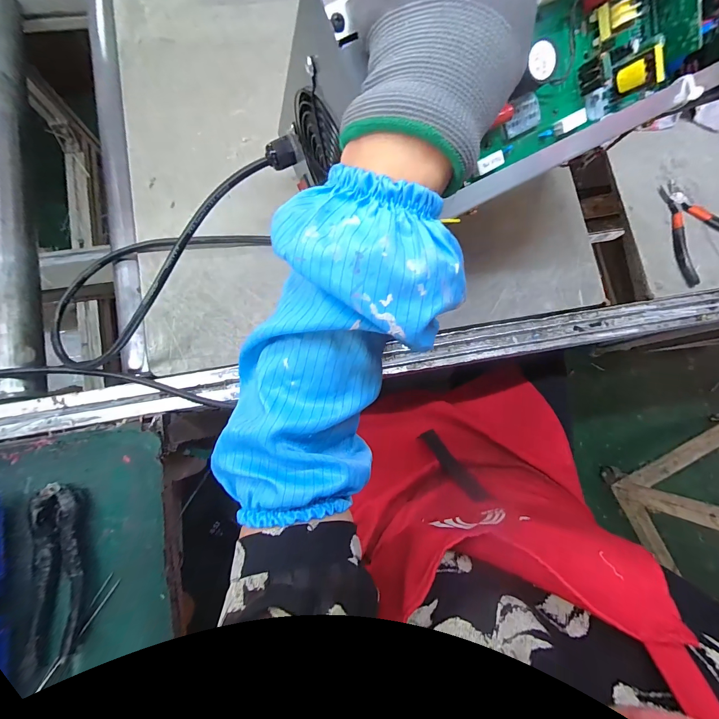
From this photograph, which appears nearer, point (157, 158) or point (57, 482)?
point (57, 482)

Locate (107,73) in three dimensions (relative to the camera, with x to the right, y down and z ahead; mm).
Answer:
(-353, -401, 463)

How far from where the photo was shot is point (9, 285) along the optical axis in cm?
41.6

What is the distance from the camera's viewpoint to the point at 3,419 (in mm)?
378

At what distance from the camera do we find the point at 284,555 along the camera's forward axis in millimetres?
201

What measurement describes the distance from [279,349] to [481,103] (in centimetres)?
15.5

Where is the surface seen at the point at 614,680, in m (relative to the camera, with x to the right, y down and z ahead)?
(0.141, 0.178, 0.183)

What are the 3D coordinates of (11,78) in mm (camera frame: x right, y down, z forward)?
(-488, -394, 464)

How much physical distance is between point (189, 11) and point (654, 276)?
772 mm

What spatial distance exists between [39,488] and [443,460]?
495mm

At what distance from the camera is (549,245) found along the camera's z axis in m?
0.464

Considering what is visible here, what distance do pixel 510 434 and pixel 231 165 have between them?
0.585 m

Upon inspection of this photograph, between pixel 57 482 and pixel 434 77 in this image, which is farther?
pixel 57 482

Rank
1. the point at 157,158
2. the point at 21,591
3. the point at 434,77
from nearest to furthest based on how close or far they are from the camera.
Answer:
the point at 434,77 < the point at 21,591 < the point at 157,158

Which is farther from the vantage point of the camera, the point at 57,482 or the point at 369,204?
the point at 57,482

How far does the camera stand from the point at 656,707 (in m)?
0.169

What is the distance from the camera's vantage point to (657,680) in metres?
0.178

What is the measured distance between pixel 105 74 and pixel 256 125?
0.729 feet

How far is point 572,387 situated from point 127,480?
136.5 cm

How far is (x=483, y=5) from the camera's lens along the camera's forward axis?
0.137 meters

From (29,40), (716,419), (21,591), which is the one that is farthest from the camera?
(716,419)

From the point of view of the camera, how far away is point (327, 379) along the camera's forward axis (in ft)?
0.622

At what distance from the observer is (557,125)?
257mm
